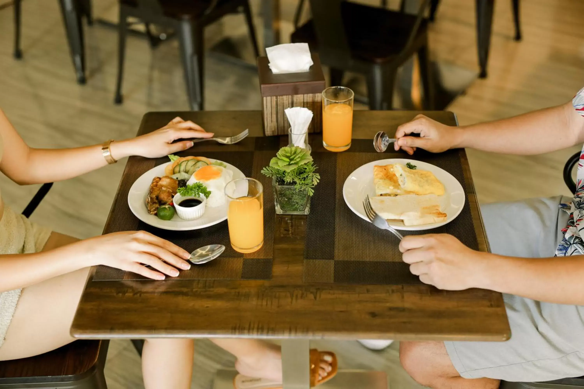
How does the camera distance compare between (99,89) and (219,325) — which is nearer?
(219,325)

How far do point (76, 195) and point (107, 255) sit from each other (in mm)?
1643

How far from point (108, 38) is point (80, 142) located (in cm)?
120

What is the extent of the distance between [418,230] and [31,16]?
378 centimetres

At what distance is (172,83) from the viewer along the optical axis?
3.48 metres

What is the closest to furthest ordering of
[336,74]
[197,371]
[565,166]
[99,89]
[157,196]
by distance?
[157,196], [565,166], [197,371], [336,74], [99,89]

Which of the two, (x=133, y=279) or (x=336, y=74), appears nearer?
(x=133, y=279)

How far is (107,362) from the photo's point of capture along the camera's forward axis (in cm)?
200

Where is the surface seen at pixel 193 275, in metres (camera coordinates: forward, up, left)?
(1.19, -0.16, 0.20)

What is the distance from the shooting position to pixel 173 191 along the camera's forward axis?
1.36 meters

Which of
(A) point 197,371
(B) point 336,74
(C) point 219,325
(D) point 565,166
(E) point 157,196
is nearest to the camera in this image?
(C) point 219,325

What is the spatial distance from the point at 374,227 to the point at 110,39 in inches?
125

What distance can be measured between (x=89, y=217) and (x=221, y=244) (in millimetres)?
1520

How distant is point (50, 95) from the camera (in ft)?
11.1

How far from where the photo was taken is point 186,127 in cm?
157

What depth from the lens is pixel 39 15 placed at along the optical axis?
4.15 meters

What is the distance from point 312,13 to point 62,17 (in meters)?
2.41

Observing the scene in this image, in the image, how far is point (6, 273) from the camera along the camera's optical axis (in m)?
1.23

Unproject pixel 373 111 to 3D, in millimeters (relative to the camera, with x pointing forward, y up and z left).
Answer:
(1694, 238, -233)

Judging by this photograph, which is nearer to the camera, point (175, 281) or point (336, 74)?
point (175, 281)

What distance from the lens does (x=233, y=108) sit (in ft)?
10.6

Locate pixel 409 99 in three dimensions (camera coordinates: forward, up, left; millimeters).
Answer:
(3232, 521, -641)

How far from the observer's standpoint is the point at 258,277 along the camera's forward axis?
3.86 ft
